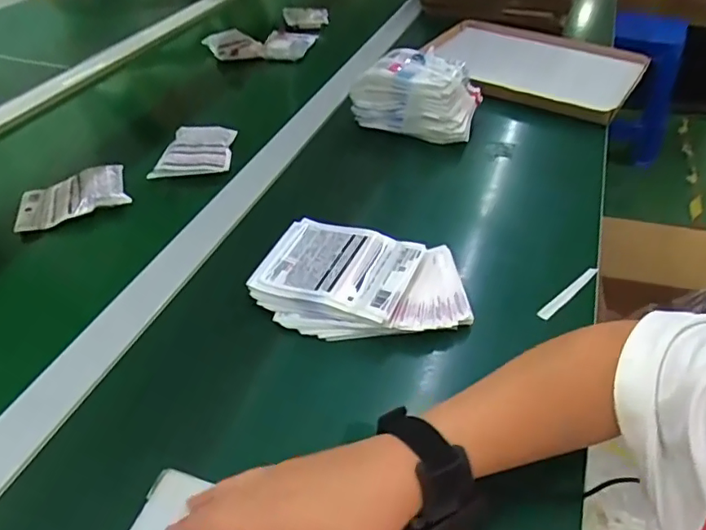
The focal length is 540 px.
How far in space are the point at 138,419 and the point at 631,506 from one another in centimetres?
85.9

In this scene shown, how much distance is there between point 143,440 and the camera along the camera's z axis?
1.993 ft

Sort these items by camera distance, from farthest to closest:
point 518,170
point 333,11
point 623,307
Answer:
point 333,11 > point 623,307 > point 518,170

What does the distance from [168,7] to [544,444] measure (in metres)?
1.56

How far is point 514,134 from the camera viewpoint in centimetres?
80.7

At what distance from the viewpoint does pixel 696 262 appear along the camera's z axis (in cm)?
132.4

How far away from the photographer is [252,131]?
1570 mm

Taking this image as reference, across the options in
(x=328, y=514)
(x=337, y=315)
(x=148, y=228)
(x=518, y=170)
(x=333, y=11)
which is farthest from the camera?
(x=333, y=11)

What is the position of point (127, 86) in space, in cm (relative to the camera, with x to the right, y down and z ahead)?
(-62.5, -49.4, 150.5)

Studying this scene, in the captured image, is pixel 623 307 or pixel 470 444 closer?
pixel 470 444

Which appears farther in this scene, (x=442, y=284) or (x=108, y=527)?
(x=108, y=527)

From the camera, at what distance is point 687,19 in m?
2.13

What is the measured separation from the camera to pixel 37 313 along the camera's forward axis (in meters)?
0.85

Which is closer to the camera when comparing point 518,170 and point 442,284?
point 442,284

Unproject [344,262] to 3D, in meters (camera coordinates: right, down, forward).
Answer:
(-0.008, -0.002, 0.528)

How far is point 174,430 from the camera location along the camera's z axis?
611mm

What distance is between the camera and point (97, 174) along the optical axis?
675mm

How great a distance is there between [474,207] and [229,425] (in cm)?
53.3

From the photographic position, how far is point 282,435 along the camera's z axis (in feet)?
2.02

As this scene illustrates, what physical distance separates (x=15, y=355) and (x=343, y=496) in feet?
2.43

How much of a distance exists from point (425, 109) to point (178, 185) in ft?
1.13

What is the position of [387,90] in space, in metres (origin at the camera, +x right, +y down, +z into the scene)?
(0.048, -0.241, 0.753)

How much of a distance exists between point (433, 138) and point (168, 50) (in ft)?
3.00
